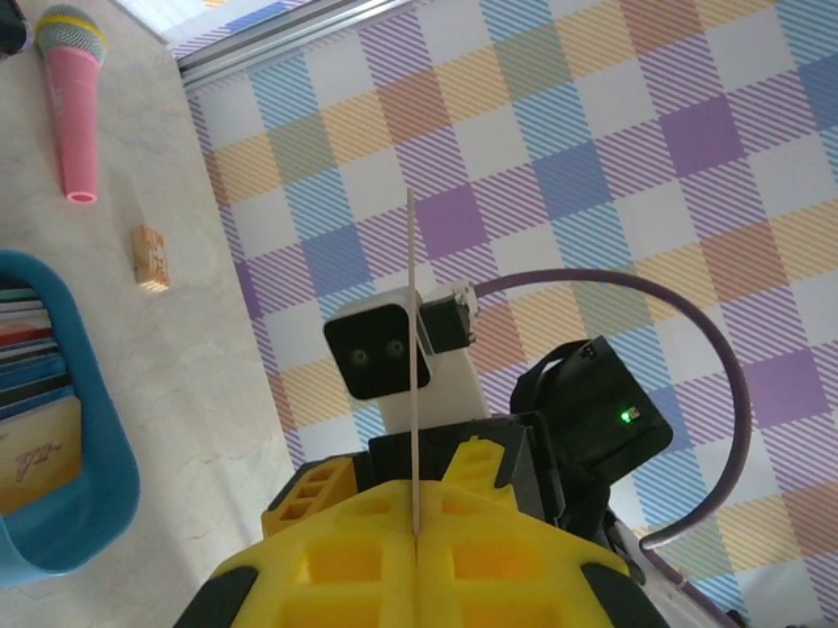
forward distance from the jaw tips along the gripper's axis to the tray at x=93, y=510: 18.1 centimetres.
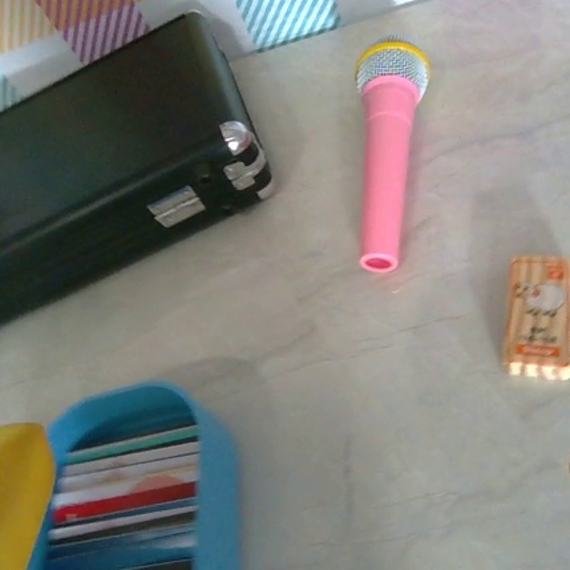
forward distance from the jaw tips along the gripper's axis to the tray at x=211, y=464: 10.2 centimetres.
